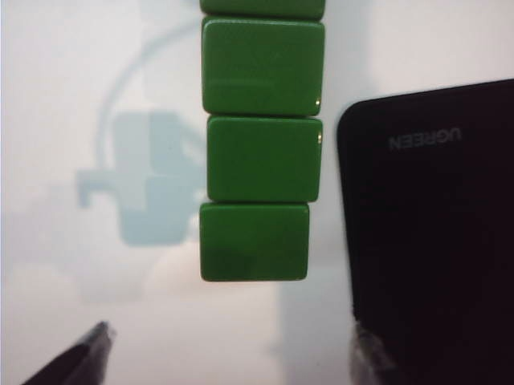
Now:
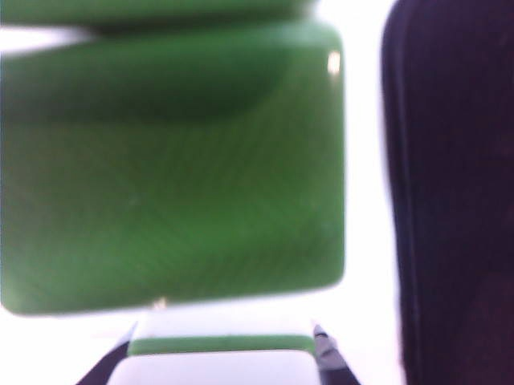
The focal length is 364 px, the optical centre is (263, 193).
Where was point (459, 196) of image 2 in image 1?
[374, 201]
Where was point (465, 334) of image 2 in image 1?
[386, 286]
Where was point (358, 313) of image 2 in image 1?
[329, 269]
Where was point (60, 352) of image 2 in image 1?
[154, 291]
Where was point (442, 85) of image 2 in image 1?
[363, 149]
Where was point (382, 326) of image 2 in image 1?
[342, 279]
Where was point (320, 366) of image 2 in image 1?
moved
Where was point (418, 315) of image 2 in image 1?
[360, 270]
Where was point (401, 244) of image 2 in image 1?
[349, 225]
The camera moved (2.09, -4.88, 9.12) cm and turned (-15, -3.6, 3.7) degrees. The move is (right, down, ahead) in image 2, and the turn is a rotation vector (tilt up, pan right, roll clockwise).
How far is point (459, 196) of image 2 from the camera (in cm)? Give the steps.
In image 1: (374, 201)
Lens distortion: small
Corrected for the turn = (374, 201) rotated by (15, 3.6, -3.7) degrees = (401, 95)
Parallax in y = 95 - 196 = -101 px
Pixels from centre = 95 - 193 = -98 px
Depth = (focal length · move down - pixels from centre · move ahead) / parallax = (364 · (-4.88) - (-98) · 9.12) / (-101) = (-1776.32 - (-893.76)) / (-101) = -882.56 / (-101) = 8.7 cm
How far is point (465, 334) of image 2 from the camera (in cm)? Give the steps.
In image 1: (386, 286)
Lens distortion: small
Corrected for the turn = (386, 286) rotated by (15, 3.6, -3.7) degrees = (411, 181)
Parallax in y = 181 - 334 = -153 px
Pixels from centre = 181 - 193 = -12 px
Depth = (focal length · move down - pixels from centre · move ahead) / parallax = (364 · (-4.88) - (-12) · 9.12) / (-153) = (-1776.32 - (-109.44)) / (-153) = -1666.88 / (-153) = 10.9 cm
